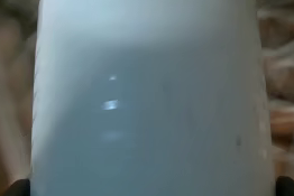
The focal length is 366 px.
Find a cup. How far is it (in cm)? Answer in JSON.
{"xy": [153, 90], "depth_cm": 7.6}
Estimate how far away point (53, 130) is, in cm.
8.1
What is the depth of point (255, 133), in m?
0.084
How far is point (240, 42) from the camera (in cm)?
8.9
